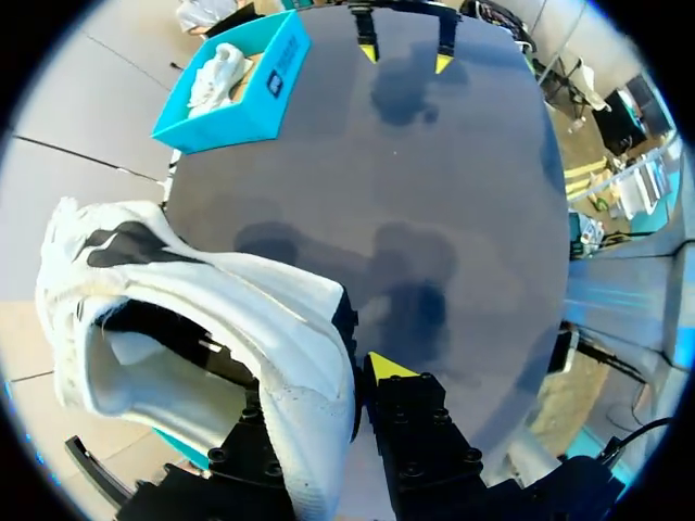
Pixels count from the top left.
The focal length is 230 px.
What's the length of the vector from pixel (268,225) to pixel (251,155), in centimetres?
Approximately 17.1 centimetres
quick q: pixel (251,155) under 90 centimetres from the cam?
Yes
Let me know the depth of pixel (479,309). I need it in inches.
Approximately 13.6 inches
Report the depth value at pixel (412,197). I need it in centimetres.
Approximately 36.9 centimetres
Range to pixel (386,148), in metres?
Approximately 0.377 metres
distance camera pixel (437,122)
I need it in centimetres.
Approximately 35.9 centimetres
